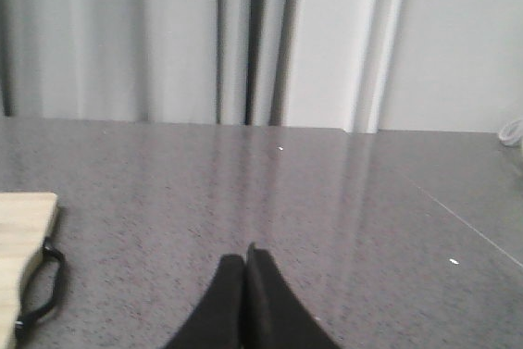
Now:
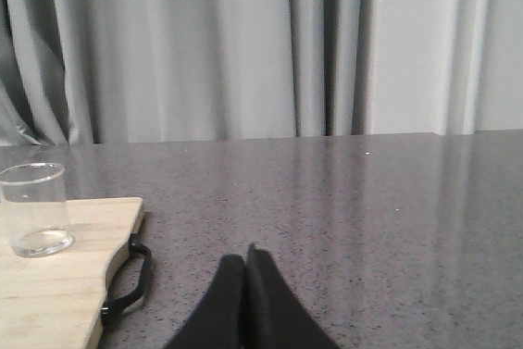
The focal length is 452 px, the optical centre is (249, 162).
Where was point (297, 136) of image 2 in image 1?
[218, 123]
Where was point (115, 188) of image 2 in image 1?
[27, 175]
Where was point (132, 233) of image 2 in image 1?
[46, 236]
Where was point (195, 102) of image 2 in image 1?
[117, 81]
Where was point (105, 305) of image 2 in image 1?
[19, 320]
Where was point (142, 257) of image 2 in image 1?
[55, 261]
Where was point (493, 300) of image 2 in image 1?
[365, 309]
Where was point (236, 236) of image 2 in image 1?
[151, 239]
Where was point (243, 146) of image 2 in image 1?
[164, 131]
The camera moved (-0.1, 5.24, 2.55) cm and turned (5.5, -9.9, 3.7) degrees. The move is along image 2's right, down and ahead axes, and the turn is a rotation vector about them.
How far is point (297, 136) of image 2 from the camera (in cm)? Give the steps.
In image 1: (218, 123)
Lens distortion: small
Corrected for the turn = (218, 123) rotated by (-5.5, 9.9, -3.7) degrees = (295, 166)
Parallax in y = 166 − 136 = 30 px
Pixels from centre = 166 − 162 = 4 px
Depth = (focal length × move down − pixels from centre × move ahead) ÷ parallax = (452 × 5.24 − 4 × 2.55) ÷ 30 = (2368.48 − 10.2) ÷ 30 = 2358.28 ÷ 30 = 78.6 cm
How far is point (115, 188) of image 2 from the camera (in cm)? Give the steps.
In image 1: (27, 175)
Lens distortion: small
Corrected for the turn = (27, 175) rotated by (-5.5, 9.9, -3.7) degrees = (118, 228)
Parallax in y = 228 − 188 = 40 px
Pixels from centre = 228 − 162 = 66 px
Depth = (focal length × move down − pixels from centre × move ahead) ÷ parallax = (452 × 5.24 − 66 × 2.55) ÷ 40 = (2368.48 − 168.3) ÷ 40 = 2200.18 ÷ 40 = 55.0 cm
